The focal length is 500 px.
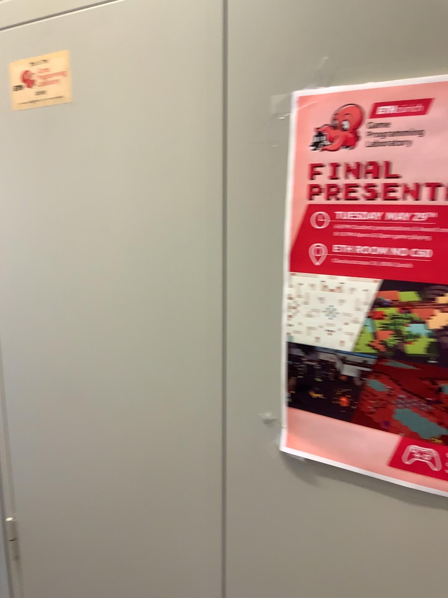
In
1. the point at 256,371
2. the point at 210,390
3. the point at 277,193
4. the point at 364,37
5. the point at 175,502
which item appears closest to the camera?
the point at 364,37

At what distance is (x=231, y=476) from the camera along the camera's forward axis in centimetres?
68

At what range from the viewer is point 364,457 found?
1.87ft

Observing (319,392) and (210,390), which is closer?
(319,392)

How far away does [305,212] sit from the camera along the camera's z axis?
556mm

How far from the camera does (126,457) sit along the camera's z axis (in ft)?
2.55

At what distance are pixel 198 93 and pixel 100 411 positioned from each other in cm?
50

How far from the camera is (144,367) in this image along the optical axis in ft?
2.39

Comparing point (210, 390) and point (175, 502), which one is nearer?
point (210, 390)

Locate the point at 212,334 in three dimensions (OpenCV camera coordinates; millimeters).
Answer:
(-14, 54, 653)

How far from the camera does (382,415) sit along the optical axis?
546mm

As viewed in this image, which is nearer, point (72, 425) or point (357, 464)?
point (357, 464)

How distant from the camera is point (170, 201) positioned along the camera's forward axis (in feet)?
2.14

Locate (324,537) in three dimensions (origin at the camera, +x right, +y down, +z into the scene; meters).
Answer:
(0.13, 0.30, 0.62)

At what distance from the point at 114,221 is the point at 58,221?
116 millimetres

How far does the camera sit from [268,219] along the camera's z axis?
0.58 metres

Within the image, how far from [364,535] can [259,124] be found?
49cm

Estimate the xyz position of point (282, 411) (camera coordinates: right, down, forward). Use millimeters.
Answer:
(74, 147, 620)

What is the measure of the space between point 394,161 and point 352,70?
4.1 inches

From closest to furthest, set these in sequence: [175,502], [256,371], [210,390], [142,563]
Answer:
[256,371] < [210,390] < [175,502] < [142,563]

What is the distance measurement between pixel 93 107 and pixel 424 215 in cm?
46

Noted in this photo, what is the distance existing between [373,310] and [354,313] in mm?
20

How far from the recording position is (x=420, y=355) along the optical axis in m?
0.51
